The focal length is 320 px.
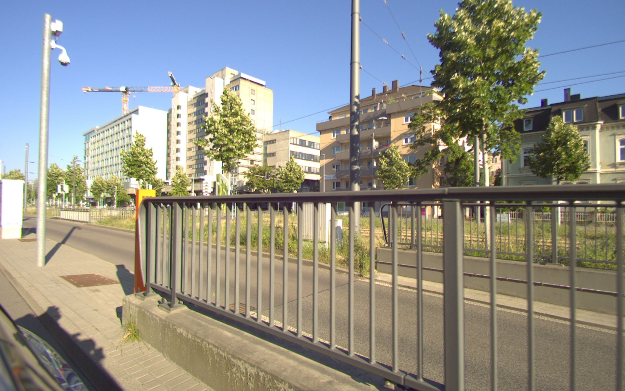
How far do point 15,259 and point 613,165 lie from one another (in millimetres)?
42491

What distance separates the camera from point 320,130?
54.6 metres

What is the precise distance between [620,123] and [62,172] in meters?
61.8

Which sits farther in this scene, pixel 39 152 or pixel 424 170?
pixel 424 170

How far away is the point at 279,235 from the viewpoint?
9.60 metres

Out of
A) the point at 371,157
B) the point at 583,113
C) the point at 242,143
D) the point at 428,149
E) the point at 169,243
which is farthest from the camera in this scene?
the point at 371,157

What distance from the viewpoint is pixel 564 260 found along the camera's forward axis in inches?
233

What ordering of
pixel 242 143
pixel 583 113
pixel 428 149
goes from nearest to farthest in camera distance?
pixel 242 143 → pixel 583 113 → pixel 428 149

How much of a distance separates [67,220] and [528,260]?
99.1ft

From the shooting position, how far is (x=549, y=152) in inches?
714

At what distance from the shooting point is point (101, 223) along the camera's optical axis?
819 inches

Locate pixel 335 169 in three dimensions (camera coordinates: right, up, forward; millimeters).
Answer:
(4593, 3940, 52914)

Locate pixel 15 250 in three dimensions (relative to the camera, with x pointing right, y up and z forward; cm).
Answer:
(-823, -152, 915)

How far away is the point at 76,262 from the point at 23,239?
677cm

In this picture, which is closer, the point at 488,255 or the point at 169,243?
the point at 488,255

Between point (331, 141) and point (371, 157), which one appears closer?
point (371, 157)

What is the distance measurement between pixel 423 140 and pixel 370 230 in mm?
23295

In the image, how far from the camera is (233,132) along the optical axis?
588 inches

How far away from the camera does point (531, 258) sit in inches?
263

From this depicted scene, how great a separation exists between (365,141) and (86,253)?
4310 centimetres

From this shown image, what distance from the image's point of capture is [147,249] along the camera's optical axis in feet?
34.0

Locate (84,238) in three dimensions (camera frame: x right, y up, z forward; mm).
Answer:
(-9297, -1777, 13528)

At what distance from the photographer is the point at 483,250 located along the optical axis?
20.0ft
